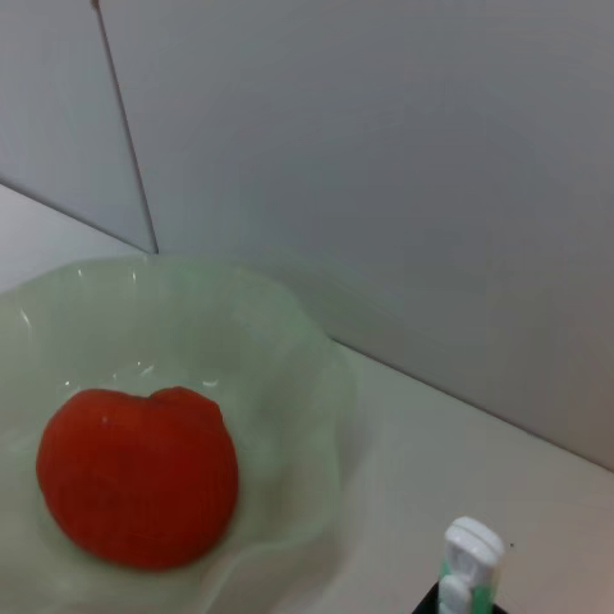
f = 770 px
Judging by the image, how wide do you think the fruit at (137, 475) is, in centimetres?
8.6 cm
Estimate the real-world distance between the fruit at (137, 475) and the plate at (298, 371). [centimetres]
9.9 cm
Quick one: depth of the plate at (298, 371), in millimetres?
385 mm
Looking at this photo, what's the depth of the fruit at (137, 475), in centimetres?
31.9 cm
